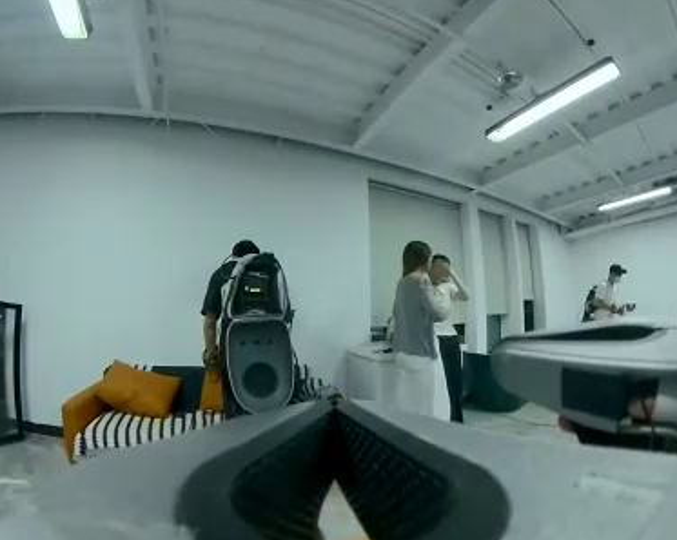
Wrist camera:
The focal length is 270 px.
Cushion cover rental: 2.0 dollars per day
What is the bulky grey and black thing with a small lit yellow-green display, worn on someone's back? A large backpack.
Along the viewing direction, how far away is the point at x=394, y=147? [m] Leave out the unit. 2.83
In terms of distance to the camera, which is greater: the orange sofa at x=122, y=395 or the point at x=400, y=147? point at x=400, y=147
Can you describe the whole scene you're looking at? I'm in a white-walled room with a ribbed ceiling and long bright lights. Several people are standing around, one with a large backpack near a sofa with cushions, two close together by the shuttered openings, and another in a cap further back on the right. Dark and grey gripper parts fill the bottom of my view.
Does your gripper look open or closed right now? Its tips look closed together.
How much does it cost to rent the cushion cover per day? 2.0 dollars
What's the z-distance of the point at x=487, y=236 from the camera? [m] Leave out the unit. 3.67
